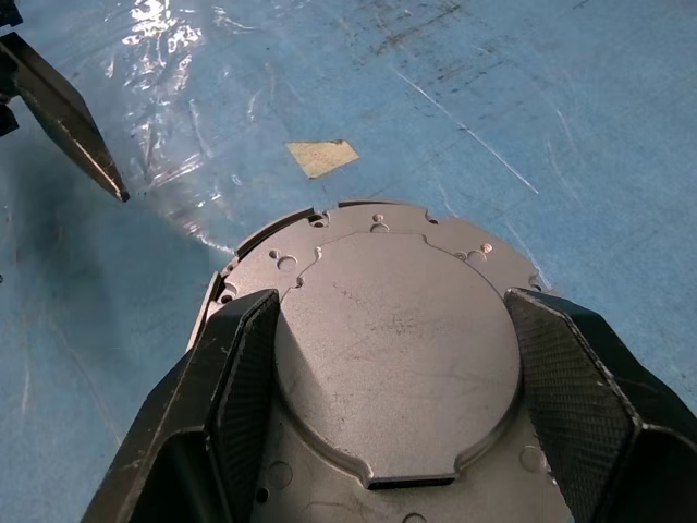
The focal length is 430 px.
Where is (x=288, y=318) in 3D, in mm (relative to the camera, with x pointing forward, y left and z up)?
(97, 12, -13)

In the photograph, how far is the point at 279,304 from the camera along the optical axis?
0.100m

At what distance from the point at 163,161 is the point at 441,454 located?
0.655ft

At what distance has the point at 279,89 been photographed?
23.2cm

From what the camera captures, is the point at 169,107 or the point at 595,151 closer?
the point at 595,151

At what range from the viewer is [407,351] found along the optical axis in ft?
0.300

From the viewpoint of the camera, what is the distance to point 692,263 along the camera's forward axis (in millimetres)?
146

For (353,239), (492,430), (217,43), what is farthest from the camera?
(217,43)

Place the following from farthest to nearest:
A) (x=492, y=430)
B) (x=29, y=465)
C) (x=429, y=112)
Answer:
(x=429, y=112), (x=29, y=465), (x=492, y=430)

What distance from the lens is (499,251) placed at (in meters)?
0.115

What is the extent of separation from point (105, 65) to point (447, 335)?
29.4cm

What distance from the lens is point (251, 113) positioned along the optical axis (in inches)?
8.91

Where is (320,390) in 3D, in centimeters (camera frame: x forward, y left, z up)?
(8.6, 0.4, -2.6)

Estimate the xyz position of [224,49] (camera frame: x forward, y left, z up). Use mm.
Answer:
(260, 72, 129)

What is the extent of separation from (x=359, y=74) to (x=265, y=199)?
8.9 centimetres

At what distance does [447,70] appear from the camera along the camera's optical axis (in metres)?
0.215

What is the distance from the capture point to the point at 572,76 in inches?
7.77

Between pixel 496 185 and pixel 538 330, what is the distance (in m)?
0.103

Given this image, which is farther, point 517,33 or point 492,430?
point 517,33

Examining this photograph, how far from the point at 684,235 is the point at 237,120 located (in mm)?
202

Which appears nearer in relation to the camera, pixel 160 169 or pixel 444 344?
pixel 444 344

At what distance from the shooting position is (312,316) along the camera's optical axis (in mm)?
97

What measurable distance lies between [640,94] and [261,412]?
0.205m
